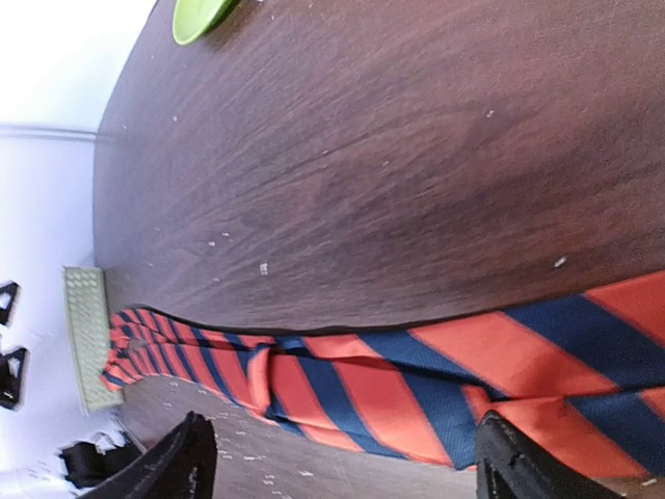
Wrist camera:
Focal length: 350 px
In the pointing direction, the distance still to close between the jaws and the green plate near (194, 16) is 27 cm.
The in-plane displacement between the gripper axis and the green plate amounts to 14 cm left and 18 cm up.
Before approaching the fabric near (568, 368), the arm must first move 7 cm right and 2 cm up.
